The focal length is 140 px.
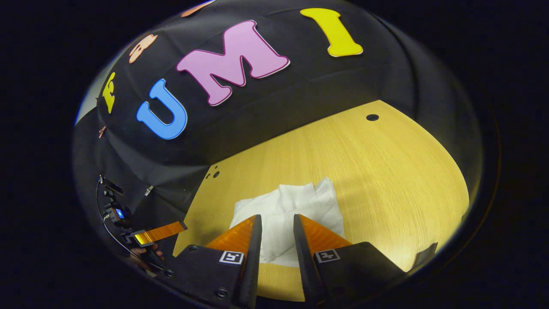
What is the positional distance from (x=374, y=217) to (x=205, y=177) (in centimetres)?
102.0

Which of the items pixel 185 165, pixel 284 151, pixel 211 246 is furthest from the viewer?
pixel 185 165

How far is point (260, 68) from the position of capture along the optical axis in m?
0.42

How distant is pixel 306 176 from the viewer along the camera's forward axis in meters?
0.43

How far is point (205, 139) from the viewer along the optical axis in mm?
680

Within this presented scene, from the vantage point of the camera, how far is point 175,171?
84.6 cm

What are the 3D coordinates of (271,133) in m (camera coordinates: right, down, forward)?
(-0.018, -0.143, 0.688)

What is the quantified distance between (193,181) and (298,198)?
0.92m

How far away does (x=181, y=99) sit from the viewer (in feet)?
1.53

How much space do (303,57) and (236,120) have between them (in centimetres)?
43.9

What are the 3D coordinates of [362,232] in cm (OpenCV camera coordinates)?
(18.7, 18.1, 20.9)

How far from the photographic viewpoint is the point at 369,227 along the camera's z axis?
0.686 feet

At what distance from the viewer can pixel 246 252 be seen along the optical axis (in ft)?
0.26

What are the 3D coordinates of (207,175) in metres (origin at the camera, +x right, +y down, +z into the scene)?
(-0.505, 0.144, 0.931)

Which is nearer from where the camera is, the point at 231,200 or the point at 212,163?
the point at 231,200

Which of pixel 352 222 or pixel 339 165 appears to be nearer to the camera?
pixel 352 222

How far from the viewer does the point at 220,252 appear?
6.6cm

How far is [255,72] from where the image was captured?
0.43 meters

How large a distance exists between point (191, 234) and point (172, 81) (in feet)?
2.75

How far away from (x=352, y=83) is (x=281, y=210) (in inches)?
25.16

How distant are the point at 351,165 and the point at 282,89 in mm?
417

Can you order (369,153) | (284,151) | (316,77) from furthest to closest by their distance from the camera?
(284,151), (316,77), (369,153)

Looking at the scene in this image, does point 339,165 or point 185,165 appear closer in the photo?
point 339,165
